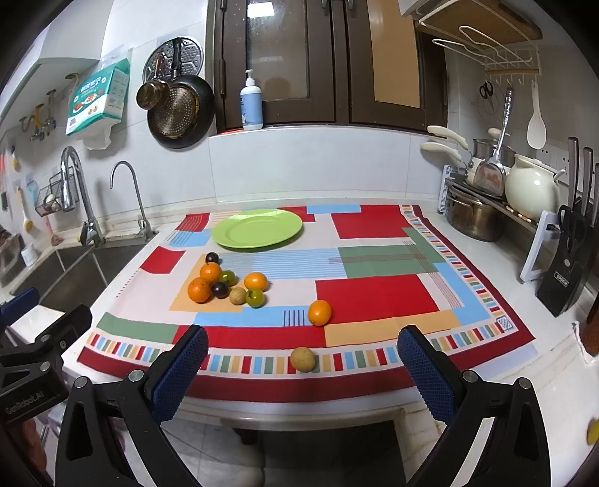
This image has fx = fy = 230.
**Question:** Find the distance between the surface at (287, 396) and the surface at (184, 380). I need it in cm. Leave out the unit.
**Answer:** 16.6

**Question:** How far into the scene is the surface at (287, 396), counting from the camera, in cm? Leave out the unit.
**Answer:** 20.9

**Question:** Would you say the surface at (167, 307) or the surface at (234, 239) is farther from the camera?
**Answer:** surface at (234, 239)

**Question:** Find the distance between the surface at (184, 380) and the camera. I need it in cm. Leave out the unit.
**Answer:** 7.6

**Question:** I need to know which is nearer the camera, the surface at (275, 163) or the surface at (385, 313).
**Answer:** surface at (385, 313)

